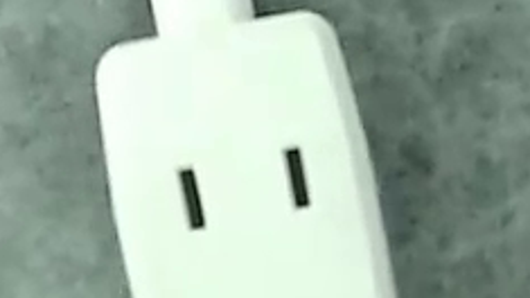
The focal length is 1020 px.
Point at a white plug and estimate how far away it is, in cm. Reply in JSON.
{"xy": [237, 156], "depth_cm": 11.4}
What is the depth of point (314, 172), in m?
0.115
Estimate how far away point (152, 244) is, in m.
0.113
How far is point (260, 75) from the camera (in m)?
0.115
